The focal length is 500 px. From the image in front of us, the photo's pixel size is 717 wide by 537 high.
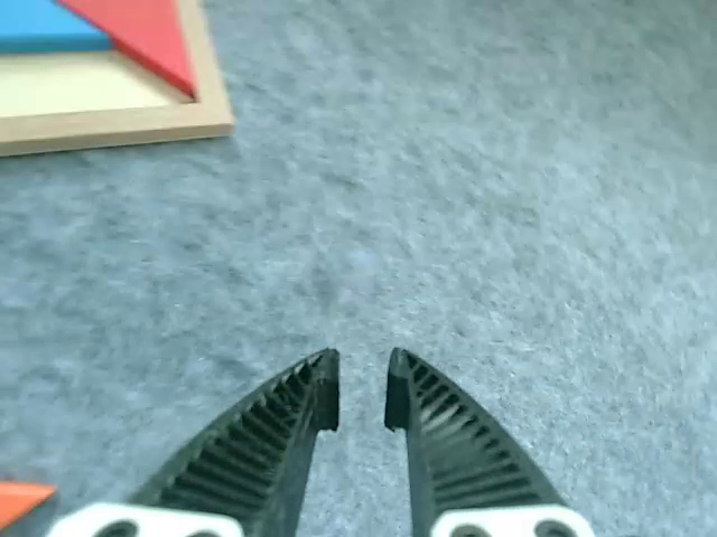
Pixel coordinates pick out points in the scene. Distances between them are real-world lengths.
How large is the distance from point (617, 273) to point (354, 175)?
0.414ft

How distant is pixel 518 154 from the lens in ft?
0.752

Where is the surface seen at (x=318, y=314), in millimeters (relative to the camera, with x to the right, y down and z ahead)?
(-19, 17, 185)

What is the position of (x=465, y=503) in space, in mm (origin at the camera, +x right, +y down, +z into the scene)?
(15, 37, 79)

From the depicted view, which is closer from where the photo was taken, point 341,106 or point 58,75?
point 58,75

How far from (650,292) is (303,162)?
0.165 m

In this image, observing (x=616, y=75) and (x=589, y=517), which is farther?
(x=616, y=75)

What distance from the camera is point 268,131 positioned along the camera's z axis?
0.198 metres

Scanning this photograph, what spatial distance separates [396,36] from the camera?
227 mm

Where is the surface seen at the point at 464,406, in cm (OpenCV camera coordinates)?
(1.9, 2.8, 10.4)

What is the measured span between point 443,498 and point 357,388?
0.337 ft

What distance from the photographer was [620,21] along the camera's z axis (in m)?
0.272

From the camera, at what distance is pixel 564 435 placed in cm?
20.0

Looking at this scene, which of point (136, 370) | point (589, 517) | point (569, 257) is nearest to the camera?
point (136, 370)

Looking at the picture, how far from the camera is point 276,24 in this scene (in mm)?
211

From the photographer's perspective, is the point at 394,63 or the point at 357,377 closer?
the point at 357,377

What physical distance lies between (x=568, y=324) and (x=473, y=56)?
0.426ft

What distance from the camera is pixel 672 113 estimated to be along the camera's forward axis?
0.868 feet

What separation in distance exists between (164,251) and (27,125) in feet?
0.193

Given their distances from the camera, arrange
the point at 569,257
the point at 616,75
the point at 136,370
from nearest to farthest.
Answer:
the point at 136,370
the point at 569,257
the point at 616,75

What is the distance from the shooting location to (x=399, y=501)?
17.6 cm

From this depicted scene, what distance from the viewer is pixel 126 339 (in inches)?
6.48

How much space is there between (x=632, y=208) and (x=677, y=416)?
9.5cm
